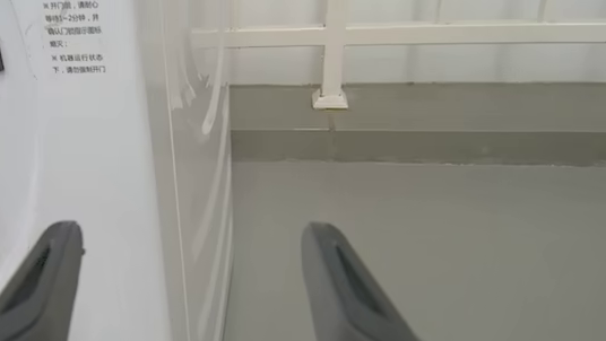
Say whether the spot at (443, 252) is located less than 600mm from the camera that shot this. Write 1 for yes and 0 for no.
0
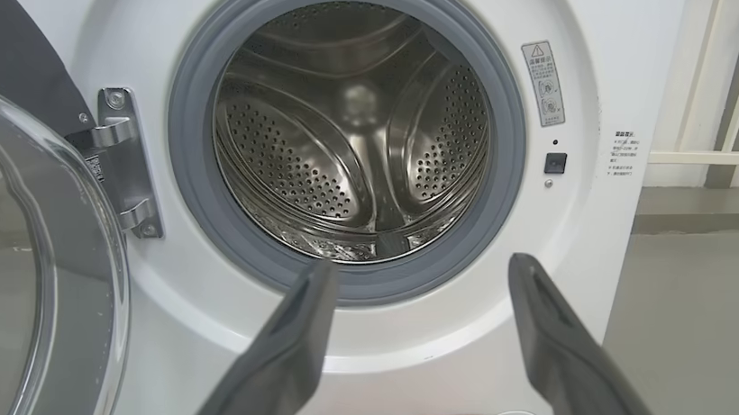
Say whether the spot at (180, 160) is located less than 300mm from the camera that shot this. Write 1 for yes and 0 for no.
0
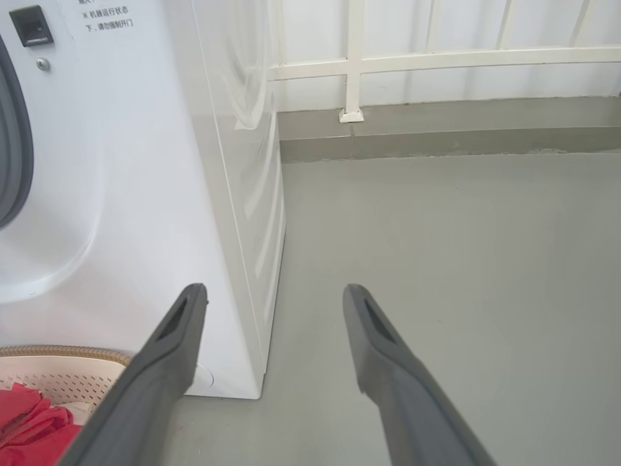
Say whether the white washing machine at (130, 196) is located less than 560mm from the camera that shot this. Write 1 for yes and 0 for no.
1
